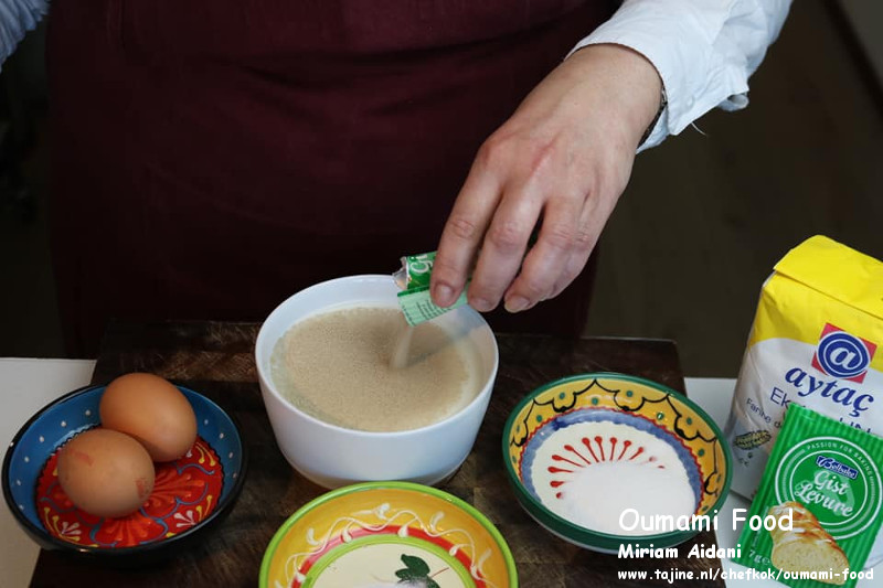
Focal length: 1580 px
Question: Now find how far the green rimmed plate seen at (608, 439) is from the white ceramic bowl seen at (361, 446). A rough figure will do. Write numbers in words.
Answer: sixteen centimetres

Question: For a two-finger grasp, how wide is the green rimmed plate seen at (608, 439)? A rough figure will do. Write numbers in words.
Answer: twelve centimetres

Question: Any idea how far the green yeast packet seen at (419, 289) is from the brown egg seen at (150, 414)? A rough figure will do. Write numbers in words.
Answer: sixteen centimetres

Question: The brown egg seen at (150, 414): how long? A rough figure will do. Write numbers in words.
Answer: five centimetres

